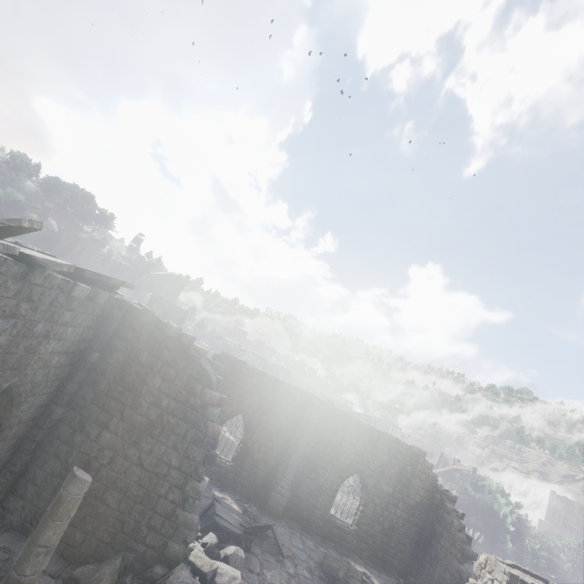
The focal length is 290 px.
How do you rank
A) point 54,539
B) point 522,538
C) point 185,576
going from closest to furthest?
point 54,539
point 185,576
point 522,538

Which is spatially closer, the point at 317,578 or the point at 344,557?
the point at 317,578

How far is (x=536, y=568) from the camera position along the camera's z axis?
52.7 meters

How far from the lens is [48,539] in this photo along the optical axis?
5.96 metres

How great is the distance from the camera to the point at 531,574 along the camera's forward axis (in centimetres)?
1928

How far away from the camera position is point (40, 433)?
8586mm

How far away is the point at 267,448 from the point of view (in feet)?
59.7

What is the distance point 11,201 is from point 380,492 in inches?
2788

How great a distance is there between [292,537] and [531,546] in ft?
209

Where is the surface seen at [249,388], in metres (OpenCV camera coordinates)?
(-2.74, 6.21, 18.84)

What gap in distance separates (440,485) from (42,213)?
9900 cm

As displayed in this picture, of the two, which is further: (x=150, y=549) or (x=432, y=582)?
(x=432, y=582)

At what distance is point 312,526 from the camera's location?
57.1ft

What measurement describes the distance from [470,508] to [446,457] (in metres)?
23.5

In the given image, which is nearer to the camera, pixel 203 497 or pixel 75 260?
pixel 203 497

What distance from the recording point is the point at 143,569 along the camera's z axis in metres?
8.37

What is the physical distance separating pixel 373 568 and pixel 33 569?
58.5 ft

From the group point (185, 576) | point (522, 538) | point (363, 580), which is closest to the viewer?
point (185, 576)

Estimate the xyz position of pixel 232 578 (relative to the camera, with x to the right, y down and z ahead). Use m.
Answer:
(-1.82, 8.75, 8.91)

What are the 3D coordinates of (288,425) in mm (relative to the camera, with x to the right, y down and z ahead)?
(-204, 8527, 18625)

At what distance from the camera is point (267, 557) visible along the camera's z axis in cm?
1275

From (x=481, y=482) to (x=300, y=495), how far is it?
5768cm

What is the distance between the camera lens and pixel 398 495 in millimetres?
18312
